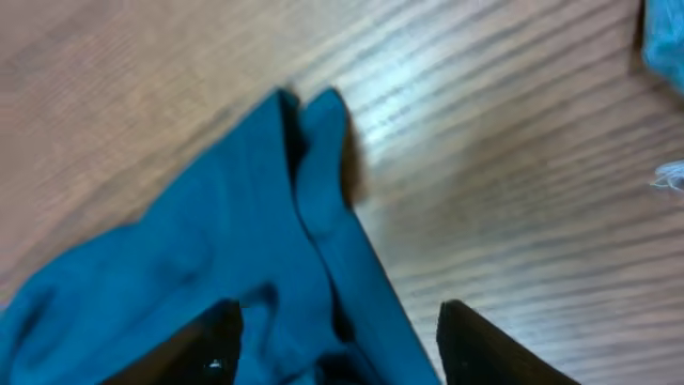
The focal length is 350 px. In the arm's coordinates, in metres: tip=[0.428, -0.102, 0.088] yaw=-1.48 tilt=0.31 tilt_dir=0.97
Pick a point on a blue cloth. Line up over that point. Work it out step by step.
Blue cloth: pixel (248, 235)
Going straight down, the gripper lands at: (383, 217)
Error right in the image ≈ -0.077 m
Error up in the image ≈ -0.016 m
Image right, in the arm's axes = (cos(yaw), sin(yaw)) = (cos(-1.48), sin(-1.48)) = (0.091, -0.996)
Image up, in the arm's axes = (-sin(yaw), cos(yaw)) = (0.996, 0.091)
Move = error right × image right + error up × image up = -0.077 × (0.091, -0.996) + (-0.016) × (0.996, 0.091) = (-0.023, 0.075) m
New position = tip + move = (0.428, -0.102) + (-0.023, 0.075) = (0.405, -0.027) m
Distance to move = √((-0.023)² + 0.075²) = 0.078 m
Lined up before moving (within 0.02 m)? 0.078 ≥ 0.02, so no
